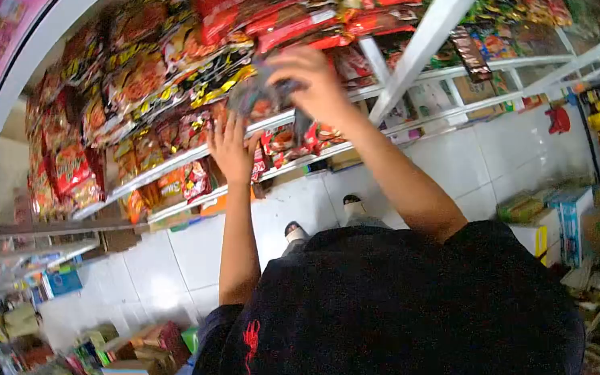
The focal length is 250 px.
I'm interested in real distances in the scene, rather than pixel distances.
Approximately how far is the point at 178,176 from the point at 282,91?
633 millimetres

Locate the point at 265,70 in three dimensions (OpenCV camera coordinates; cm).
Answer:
(-4.6, -14.2, 27.7)

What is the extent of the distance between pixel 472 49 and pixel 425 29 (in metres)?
0.315

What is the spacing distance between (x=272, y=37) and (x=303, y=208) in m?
0.993

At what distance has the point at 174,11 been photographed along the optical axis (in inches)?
12.30

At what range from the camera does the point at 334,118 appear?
0.299 meters

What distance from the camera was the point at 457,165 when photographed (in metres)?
1.297

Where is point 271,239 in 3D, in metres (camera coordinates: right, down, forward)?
(-0.155, 0.276, 1.296)

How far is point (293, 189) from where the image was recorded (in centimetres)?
126.9

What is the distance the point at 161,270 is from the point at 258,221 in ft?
2.451

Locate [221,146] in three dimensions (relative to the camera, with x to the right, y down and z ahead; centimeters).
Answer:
(-14.0, -7.0, 41.7)

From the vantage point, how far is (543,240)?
69.9 centimetres

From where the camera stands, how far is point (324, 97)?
0.945 ft

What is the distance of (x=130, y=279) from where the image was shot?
132.8 centimetres

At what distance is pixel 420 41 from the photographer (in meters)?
0.234

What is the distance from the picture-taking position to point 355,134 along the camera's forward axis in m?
0.300
